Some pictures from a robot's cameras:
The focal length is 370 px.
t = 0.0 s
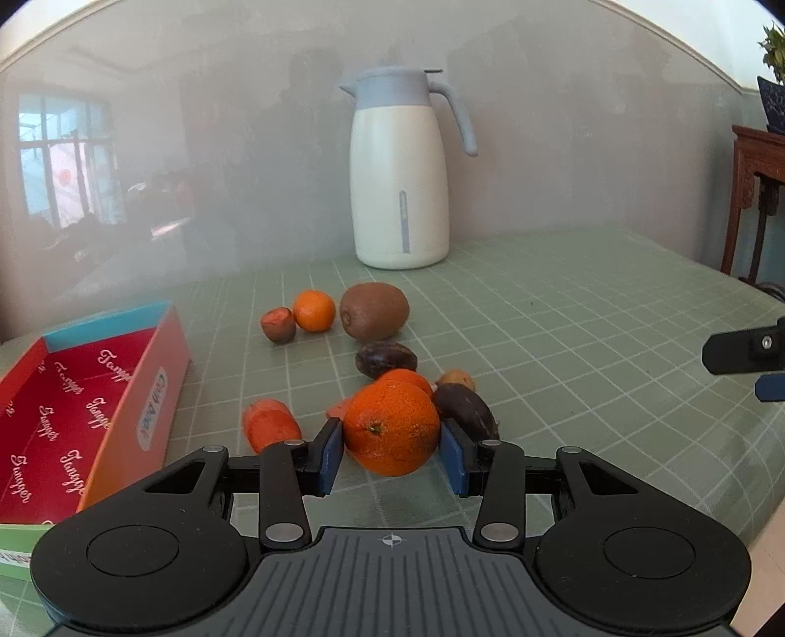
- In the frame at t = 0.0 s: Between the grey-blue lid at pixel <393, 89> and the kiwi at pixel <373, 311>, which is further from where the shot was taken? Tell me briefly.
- The grey-blue lid is the farther one.
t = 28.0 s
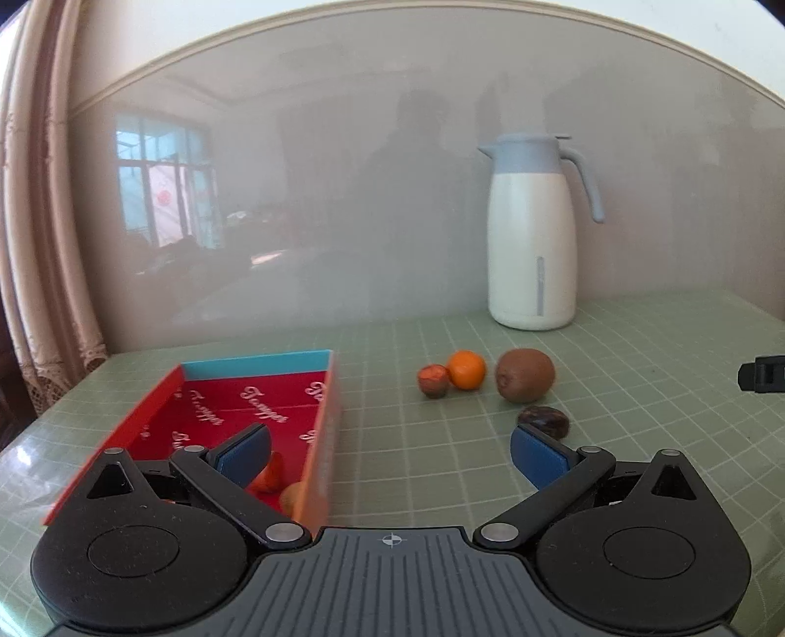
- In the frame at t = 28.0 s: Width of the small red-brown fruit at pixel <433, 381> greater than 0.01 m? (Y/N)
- Y
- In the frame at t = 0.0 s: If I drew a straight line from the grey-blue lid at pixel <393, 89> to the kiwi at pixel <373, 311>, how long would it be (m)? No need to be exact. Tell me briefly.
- That's roughly 0.29 m.
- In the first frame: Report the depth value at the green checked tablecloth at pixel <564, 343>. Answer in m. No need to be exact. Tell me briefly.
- About 0.29 m.
